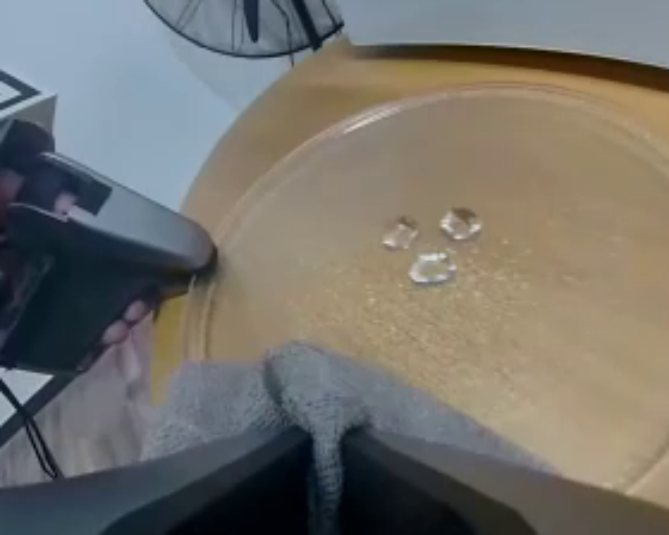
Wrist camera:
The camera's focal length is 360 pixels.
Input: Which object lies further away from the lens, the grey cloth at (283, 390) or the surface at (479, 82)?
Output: the surface at (479, 82)
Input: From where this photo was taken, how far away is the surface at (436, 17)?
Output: 10.8 inches
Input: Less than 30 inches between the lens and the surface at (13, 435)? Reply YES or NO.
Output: NO
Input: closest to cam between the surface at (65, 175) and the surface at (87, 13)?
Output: the surface at (65, 175)
